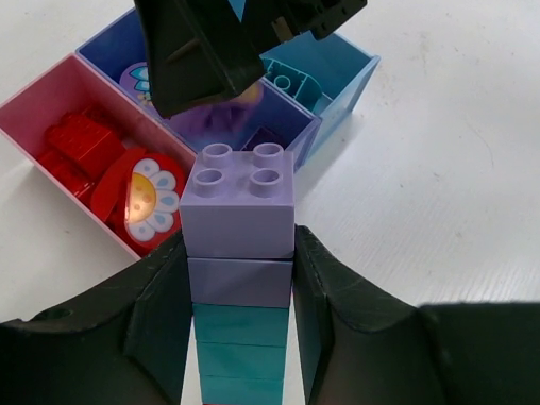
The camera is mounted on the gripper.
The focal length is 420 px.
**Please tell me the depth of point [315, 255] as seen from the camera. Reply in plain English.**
Somewhere near 11.1 centimetres.

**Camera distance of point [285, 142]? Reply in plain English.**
The camera is 32.9 centimetres from point [285, 142].

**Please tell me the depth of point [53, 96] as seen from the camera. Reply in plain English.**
29.4 centimetres or so.

